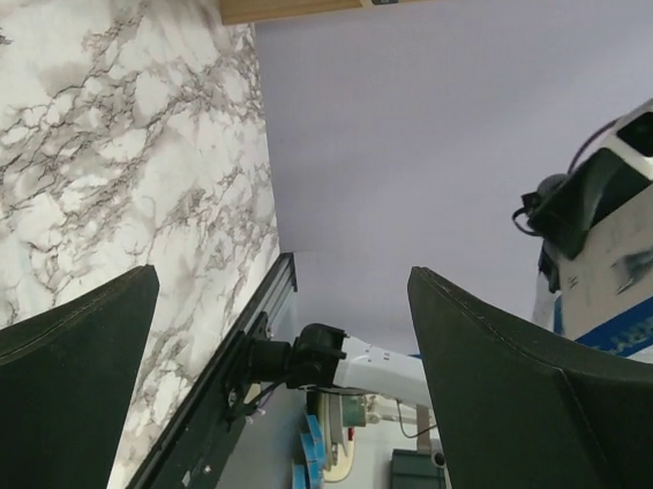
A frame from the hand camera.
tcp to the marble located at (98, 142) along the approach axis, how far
0.209 m
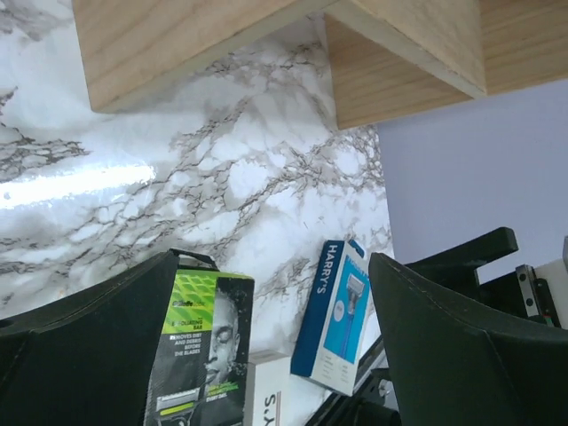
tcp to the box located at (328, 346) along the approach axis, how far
0.078 m
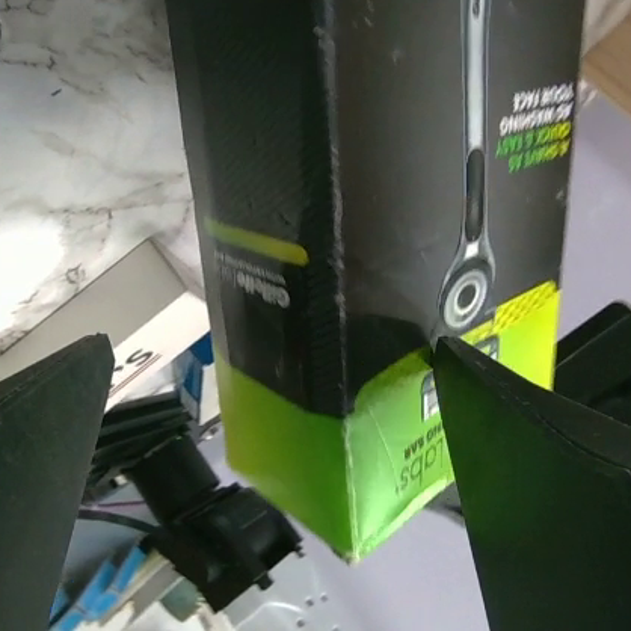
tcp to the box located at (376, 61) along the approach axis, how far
0.021 m
